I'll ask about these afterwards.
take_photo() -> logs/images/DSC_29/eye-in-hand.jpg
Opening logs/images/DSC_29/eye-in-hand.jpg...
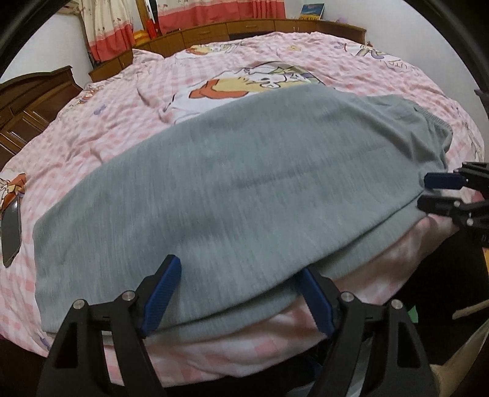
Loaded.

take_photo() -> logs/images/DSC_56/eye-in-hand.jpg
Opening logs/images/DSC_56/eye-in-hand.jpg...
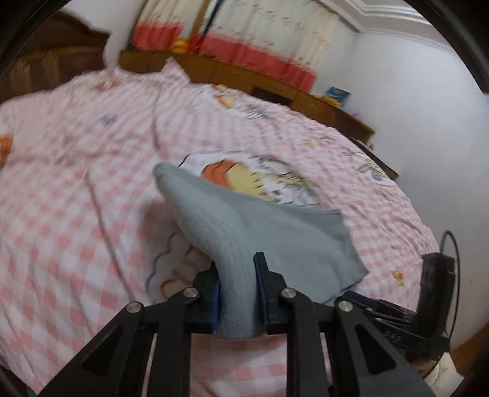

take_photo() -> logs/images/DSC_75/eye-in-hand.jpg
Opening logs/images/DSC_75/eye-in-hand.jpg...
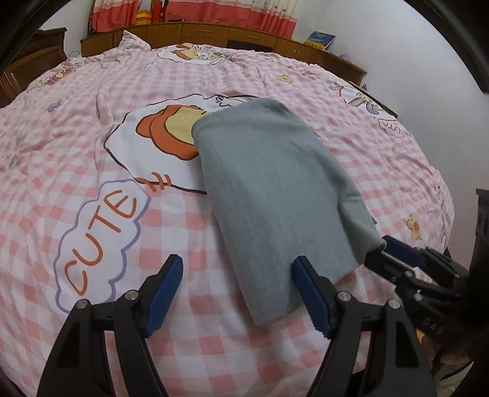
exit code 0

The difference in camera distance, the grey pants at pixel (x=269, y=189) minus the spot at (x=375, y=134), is -266 mm.
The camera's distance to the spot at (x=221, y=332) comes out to 115 mm.
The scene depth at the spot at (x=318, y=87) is 530 mm.
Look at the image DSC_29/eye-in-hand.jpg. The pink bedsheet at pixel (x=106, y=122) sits 323 mm from the camera.
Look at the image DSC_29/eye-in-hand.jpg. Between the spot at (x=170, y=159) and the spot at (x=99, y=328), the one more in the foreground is the spot at (x=99, y=328).
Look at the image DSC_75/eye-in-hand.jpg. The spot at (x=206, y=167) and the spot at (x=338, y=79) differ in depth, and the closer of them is the spot at (x=206, y=167).
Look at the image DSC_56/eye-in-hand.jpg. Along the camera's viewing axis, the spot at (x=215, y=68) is 1673 mm out.
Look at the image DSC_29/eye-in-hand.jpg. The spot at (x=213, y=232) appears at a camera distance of 122 mm.
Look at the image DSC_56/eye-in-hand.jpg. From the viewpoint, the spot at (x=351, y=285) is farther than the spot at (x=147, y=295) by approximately 86 mm.
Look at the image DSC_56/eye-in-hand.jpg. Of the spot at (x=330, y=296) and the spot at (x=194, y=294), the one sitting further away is the spot at (x=330, y=296).
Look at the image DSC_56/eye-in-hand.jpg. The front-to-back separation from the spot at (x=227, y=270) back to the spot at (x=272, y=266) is 105 mm.
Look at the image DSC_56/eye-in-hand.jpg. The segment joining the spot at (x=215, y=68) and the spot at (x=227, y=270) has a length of 2273 mm.
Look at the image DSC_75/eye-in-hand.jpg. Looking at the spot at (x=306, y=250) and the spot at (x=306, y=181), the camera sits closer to the spot at (x=306, y=250).
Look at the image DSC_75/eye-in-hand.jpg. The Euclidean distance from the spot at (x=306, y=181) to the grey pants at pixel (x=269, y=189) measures 42 mm.
